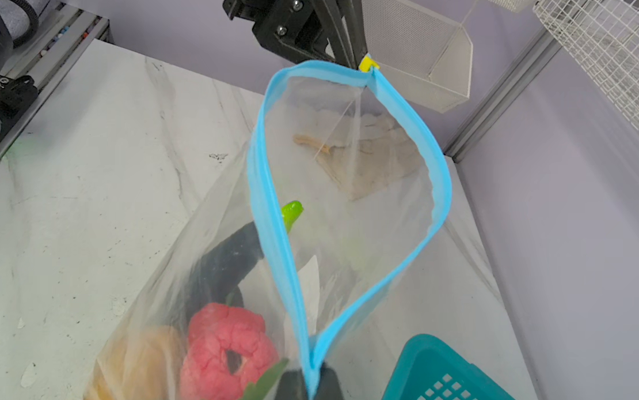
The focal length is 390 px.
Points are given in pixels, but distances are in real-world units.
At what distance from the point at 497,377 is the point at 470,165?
1.330ft

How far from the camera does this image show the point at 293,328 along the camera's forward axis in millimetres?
90

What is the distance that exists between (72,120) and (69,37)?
181mm

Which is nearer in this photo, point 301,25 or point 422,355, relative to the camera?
point 301,25

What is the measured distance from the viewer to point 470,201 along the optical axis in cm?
79.1

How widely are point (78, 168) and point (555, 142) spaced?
2.299 ft

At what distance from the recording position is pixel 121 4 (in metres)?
0.629

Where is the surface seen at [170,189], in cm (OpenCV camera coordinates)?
(-19.5, -1.5, 49.8)

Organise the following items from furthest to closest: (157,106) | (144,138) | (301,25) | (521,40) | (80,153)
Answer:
(521,40)
(157,106)
(144,138)
(80,153)
(301,25)

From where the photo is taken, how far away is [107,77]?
0.567 metres

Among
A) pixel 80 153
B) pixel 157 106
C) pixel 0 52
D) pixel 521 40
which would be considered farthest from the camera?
pixel 521 40

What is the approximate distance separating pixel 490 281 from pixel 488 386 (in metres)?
0.276

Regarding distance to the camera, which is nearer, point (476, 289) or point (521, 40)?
point (476, 289)

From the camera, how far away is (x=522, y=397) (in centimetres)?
53.3

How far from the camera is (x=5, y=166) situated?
42.6cm

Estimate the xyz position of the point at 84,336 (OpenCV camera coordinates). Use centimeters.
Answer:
(-22.2, 11.9, 36.7)

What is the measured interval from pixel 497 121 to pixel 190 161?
588 millimetres

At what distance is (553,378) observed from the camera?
56.1 centimetres

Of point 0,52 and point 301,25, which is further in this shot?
point 0,52

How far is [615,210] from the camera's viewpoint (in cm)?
53.0

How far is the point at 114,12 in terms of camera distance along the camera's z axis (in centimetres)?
63.9

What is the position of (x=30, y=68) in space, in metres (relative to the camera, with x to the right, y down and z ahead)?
(-0.410, -0.176, 0.520)

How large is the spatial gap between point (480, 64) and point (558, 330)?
0.433m
